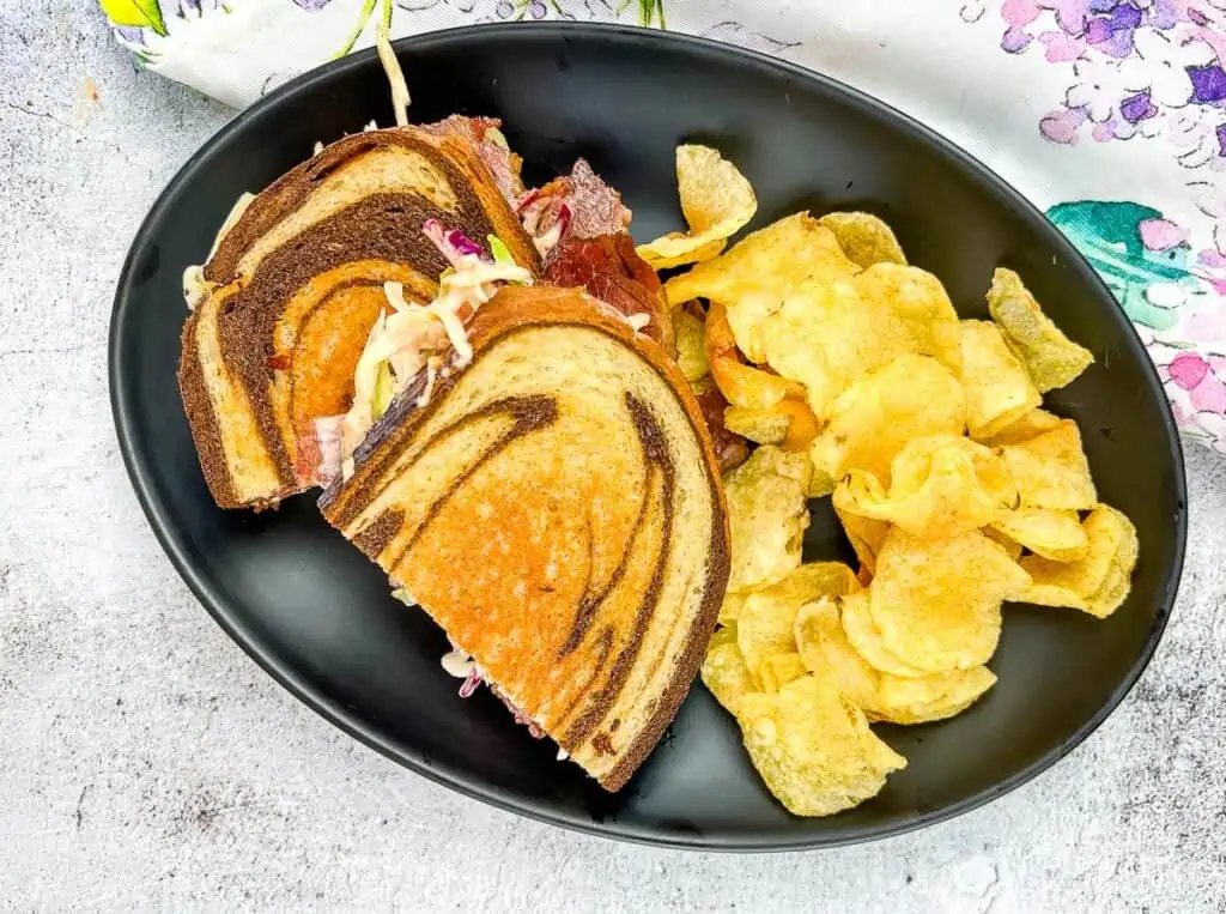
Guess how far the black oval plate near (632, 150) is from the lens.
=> Approximately 45.0 centimetres.
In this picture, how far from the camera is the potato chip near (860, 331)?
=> Approximately 42.3 centimetres.
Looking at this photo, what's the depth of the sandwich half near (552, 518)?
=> Approximately 41.6 centimetres.
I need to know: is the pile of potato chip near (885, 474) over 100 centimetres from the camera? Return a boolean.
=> False
